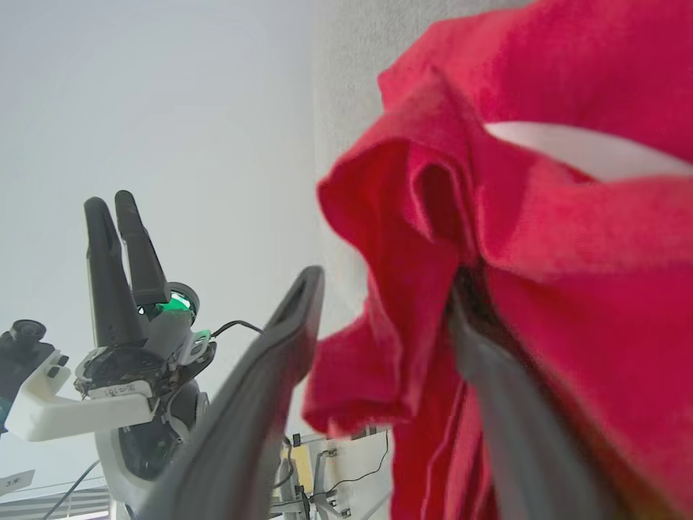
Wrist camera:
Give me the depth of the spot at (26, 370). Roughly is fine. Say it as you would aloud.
Twenty-three centimetres.
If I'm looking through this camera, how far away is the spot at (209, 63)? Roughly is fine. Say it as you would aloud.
Fifty-eight centimetres.
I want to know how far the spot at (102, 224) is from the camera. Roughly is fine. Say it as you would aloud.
Twenty-one centimetres.
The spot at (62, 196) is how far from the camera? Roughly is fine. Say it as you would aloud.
Fifty-nine centimetres.
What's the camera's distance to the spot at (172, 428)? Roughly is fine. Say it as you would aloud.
Twenty-four centimetres.
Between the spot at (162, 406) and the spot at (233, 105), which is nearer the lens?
The spot at (162, 406).
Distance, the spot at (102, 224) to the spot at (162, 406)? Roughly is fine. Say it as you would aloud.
Twelve centimetres.
